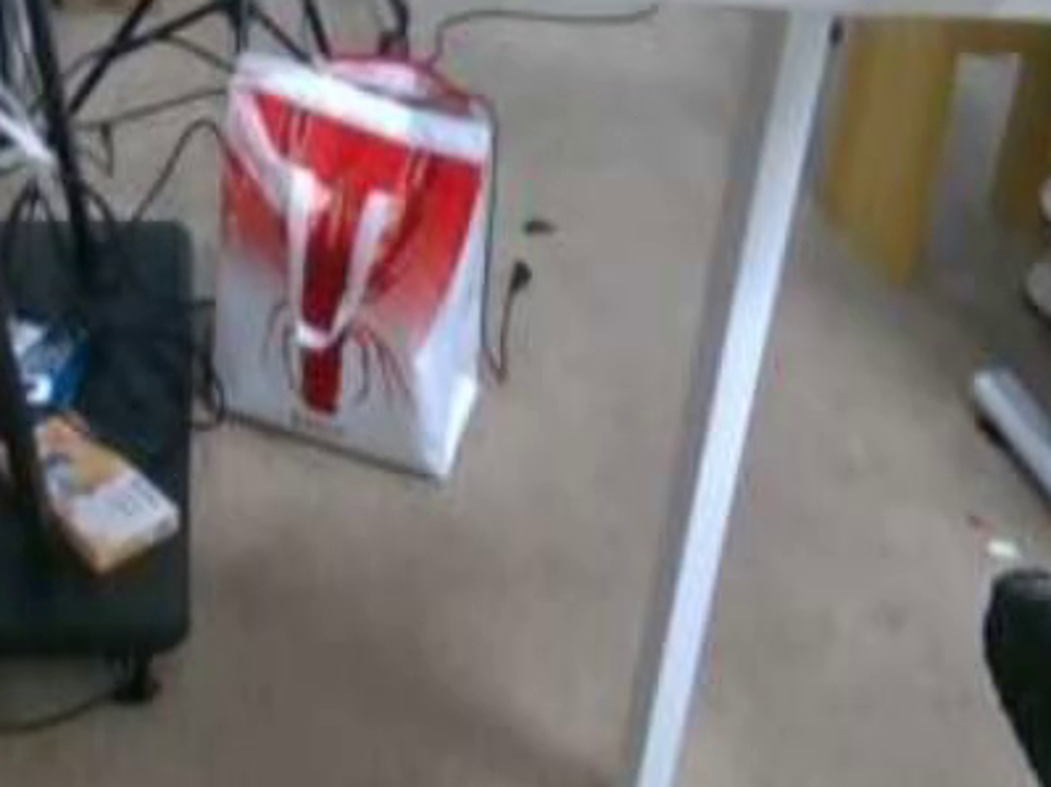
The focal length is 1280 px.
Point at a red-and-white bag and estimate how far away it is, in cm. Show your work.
Position in the image: (356, 198)
Opposite edges: (219, 255), (484, 271)
Span in pixels = √((484 − 219)² + (271 − 255)²) = 265 px
True span ≈ 29.5 cm
Depth = focal length × true span / span in pixels = 1280 × 29.5 / 265 = 142.5 cm
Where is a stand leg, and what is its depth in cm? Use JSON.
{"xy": [786, 80], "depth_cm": 78.7}
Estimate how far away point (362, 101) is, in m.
1.349
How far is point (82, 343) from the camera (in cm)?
142.1
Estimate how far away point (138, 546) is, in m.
1.171
